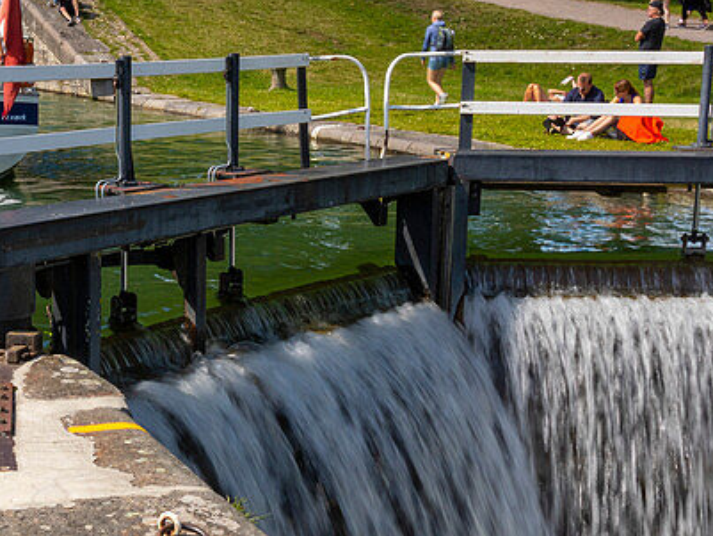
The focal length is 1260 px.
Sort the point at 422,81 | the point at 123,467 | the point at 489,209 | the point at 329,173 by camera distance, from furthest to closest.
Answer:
the point at 422,81 → the point at 489,209 → the point at 329,173 → the point at 123,467

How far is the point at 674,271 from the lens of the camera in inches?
451

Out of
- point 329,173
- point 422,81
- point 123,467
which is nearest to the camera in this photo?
point 123,467

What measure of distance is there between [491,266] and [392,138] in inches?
241

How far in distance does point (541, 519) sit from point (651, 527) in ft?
3.24

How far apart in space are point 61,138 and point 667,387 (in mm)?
5341

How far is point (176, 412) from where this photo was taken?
7.50 metres

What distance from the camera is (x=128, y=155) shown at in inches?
375

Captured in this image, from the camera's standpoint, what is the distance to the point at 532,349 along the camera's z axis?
1094 centimetres

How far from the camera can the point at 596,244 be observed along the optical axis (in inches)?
555

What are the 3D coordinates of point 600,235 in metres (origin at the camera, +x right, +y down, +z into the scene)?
(2.64, -0.36, 14.63)

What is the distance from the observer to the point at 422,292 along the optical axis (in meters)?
11.5

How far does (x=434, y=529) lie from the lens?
347 inches

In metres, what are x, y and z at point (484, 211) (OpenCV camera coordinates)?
(1.51, -0.70, 15.83)

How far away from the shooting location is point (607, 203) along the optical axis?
1709 centimetres

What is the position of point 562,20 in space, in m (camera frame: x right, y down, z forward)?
(4.89, -6.02, 31.83)

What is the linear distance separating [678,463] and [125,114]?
5267 millimetres

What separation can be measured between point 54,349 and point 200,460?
58.7 inches

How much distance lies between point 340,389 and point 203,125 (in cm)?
305

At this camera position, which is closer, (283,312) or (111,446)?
(111,446)

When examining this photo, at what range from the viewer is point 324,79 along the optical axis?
28.4 meters

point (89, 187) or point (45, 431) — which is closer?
point (45, 431)

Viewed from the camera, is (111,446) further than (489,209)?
No
